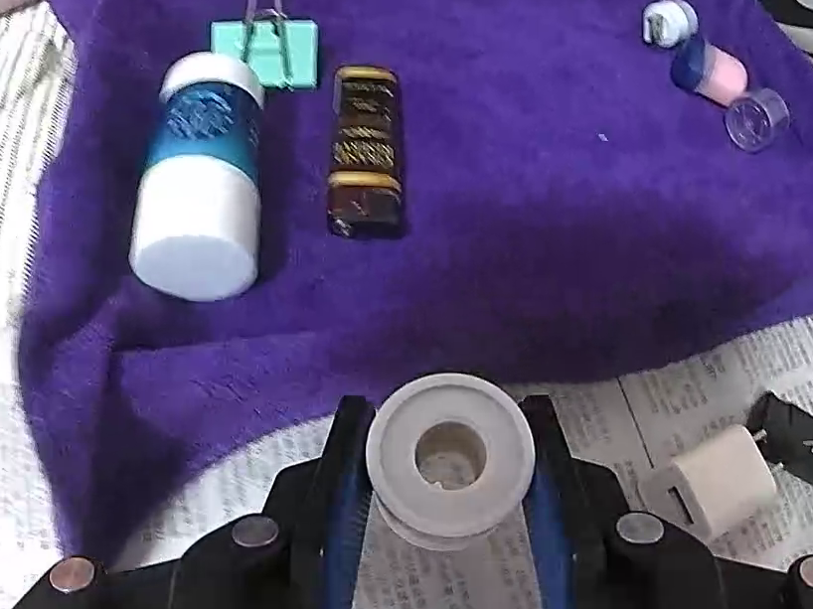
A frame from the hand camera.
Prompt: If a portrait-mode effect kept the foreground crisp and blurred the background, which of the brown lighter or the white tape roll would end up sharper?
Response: The white tape roll

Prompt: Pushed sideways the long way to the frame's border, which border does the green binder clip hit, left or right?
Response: Right

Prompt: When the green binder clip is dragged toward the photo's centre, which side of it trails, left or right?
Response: Left

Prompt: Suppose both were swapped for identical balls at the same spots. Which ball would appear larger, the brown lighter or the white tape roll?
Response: The white tape roll

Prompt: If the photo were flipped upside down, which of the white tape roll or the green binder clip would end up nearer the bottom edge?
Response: The green binder clip

